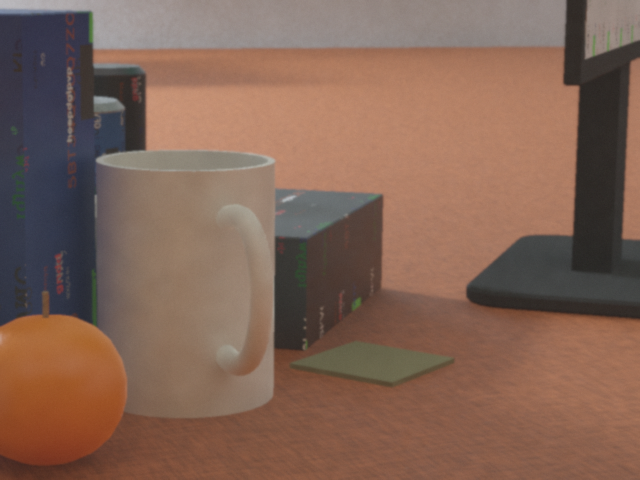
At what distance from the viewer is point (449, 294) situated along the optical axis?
94.9 cm

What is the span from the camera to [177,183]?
662mm

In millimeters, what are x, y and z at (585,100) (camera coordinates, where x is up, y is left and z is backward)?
(86, -163, -957)

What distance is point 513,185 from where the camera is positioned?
144.3 centimetres

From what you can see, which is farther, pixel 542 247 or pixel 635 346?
pixel 542 247

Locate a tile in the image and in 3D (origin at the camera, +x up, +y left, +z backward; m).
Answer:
[372,363], at (-0.061, -0.026, -0.768)

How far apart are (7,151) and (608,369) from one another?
31.7 centimetres

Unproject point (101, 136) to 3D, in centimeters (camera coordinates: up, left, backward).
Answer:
(5.5, 11.6, -82.6)

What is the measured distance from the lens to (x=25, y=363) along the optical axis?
58.6cm

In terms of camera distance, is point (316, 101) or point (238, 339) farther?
point (316, 101)

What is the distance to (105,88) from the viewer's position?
0.932 meters

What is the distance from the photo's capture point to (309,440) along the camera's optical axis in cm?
64.9

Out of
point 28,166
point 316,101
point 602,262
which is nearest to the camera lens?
point 28,166

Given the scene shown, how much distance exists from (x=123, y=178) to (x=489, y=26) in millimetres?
3595

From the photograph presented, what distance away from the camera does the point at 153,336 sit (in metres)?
0.675

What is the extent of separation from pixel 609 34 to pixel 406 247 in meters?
0.341

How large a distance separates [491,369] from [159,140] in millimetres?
1061

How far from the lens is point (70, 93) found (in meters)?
0.683
